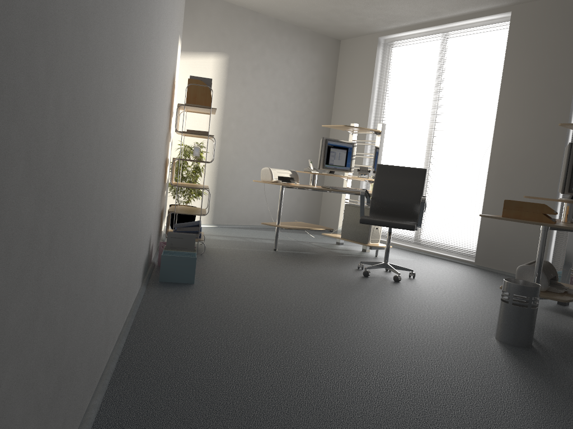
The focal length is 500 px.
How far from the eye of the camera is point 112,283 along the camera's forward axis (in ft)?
6.41

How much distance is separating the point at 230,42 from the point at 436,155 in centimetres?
310

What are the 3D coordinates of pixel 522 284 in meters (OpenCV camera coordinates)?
(1.47, 0.44, 3.08)

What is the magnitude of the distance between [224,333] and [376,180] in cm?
278

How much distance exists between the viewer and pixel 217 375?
2074 mm

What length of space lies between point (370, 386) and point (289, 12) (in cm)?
571

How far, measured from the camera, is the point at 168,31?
3523 millimetres

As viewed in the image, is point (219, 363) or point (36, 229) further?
point (219, 363)

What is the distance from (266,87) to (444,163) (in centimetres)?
268

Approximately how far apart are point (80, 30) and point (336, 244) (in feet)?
17.9

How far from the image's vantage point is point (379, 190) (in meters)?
4.86

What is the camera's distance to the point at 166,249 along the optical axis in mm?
3729

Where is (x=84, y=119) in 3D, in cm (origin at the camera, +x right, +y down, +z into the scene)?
(-50, -23, 122)

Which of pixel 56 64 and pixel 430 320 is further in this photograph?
pixel 430 320

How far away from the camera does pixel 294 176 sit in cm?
560

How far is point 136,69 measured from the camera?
2.05 m

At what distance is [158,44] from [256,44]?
422 cm

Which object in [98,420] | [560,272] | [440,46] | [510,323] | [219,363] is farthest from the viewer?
[440,46]

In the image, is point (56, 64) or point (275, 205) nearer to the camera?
point (56, 64)

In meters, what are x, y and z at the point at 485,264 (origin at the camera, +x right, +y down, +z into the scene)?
(2.29, 0.58, 5.71)

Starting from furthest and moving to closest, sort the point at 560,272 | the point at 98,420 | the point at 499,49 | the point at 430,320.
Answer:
the point at 499,49 > the point at 560,272 > the point at 430,320 > the point at 98,420

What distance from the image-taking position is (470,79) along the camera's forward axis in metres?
6.01

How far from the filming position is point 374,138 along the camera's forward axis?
23.7ft
